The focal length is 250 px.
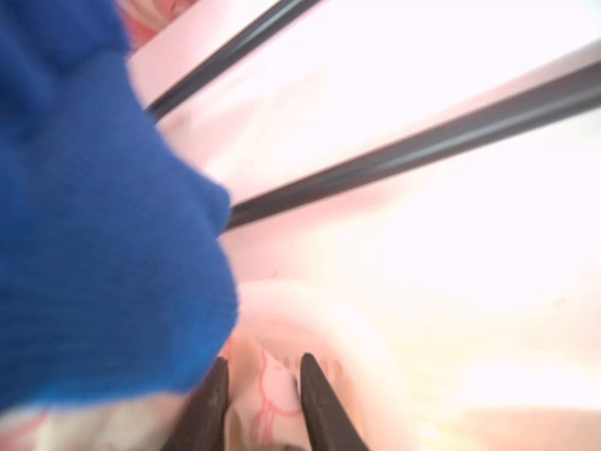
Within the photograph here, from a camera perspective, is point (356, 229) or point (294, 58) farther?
point (294, 58)

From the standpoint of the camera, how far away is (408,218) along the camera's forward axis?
177 millimetres

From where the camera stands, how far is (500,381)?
0.147 metres

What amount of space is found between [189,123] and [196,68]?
6.2cm

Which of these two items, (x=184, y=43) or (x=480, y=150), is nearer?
(x=480, y=150)

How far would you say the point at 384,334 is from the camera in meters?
0.171

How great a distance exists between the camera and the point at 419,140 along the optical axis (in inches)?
5.94

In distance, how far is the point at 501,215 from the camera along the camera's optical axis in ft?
0.521

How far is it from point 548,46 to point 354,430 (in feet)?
0.705

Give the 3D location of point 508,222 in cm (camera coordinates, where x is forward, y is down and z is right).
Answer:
(15.7, -0.1, 11.3)

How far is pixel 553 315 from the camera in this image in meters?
0.144

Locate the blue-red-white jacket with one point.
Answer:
(54, 214)

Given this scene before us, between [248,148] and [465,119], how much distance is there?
172 millimetres

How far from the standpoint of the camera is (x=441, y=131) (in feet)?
0.481

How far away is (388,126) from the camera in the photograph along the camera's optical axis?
0.193 m

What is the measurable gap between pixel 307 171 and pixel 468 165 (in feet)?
0.350

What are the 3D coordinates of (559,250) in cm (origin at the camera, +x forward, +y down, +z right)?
(14.7, 1.2, 12.9)

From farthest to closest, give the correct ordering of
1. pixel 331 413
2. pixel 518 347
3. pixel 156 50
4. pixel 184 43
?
pixel 156 50, pixel 184 43, pixel 518 347, pixel 331 413
